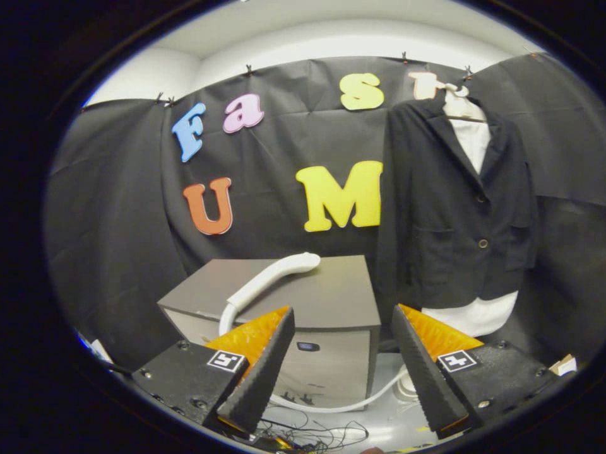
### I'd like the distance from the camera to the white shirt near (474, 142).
12.3 inches

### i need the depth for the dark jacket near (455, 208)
14.1 inches

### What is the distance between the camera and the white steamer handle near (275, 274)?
16.9 inches

